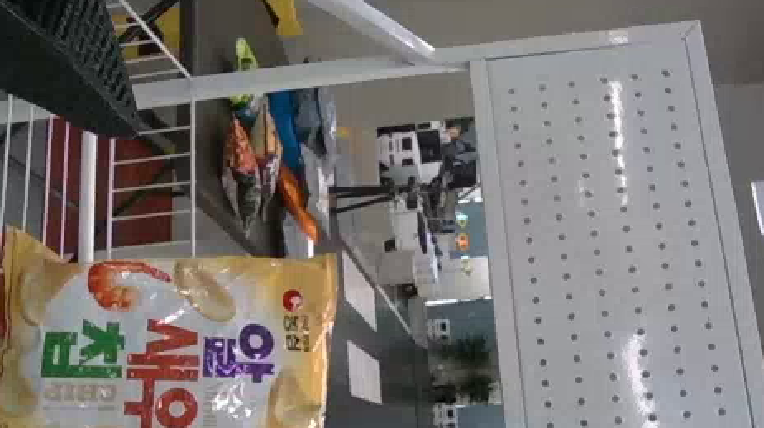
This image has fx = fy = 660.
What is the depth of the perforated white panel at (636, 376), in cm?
47.7
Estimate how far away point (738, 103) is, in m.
2.501
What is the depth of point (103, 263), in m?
0.456
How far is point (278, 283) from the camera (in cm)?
50.7
